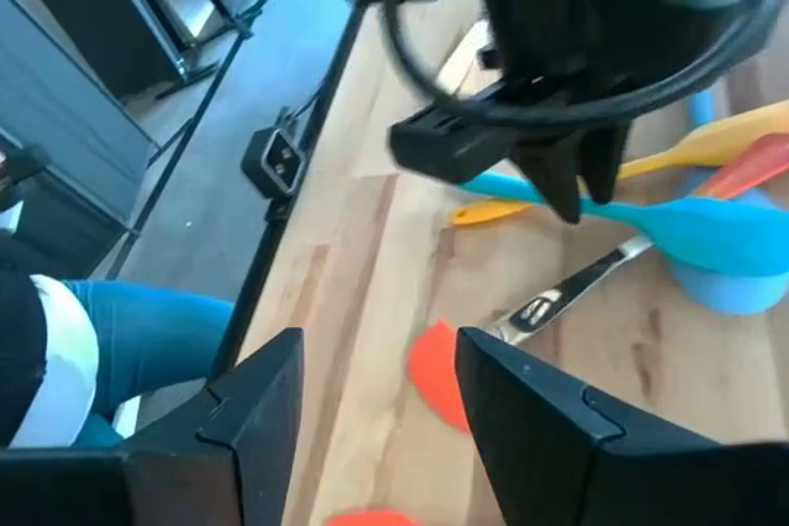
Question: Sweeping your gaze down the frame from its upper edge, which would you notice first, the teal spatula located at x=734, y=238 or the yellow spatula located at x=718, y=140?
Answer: the yellow spatula

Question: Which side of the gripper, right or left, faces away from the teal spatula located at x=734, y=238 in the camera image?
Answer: left

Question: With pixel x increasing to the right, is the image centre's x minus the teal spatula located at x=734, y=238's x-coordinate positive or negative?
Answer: negative

